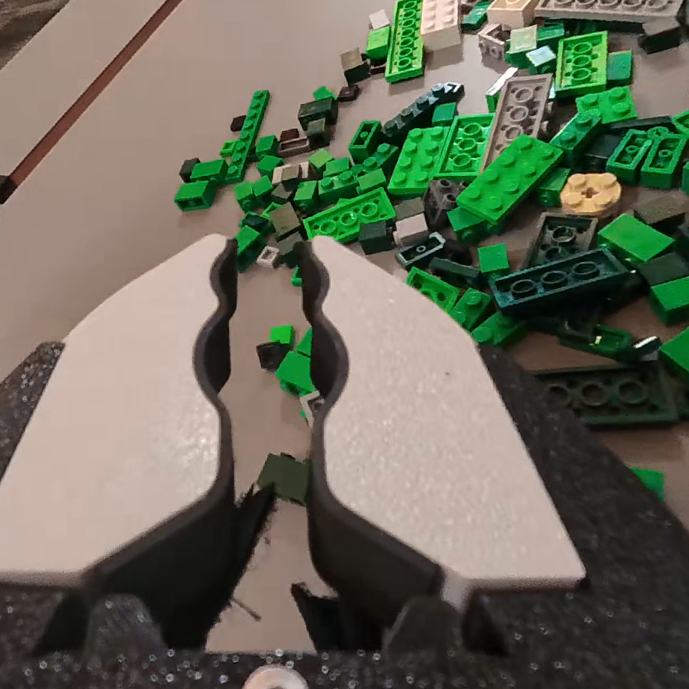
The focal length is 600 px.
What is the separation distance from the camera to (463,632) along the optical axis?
69 mm

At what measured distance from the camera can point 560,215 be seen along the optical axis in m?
0.189

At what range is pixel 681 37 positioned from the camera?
0.719 ft

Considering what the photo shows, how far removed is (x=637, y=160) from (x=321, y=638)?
0.159 meters

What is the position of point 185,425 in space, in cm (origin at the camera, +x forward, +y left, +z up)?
(8.0, 2.2, -1.0)

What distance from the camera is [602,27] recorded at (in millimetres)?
235

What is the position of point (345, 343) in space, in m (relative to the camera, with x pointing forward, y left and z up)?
(0.097, 0.000, 0.001)

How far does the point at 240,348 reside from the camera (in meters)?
0.209

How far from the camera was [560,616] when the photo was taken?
6.6 centimetres

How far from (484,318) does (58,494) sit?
0.446 feet

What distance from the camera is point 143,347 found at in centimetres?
9.2

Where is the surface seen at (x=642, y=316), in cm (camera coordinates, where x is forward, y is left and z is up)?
(17.0, -7.7, 0.9)

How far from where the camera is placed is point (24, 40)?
8.900 feet

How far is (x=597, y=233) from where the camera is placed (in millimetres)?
185
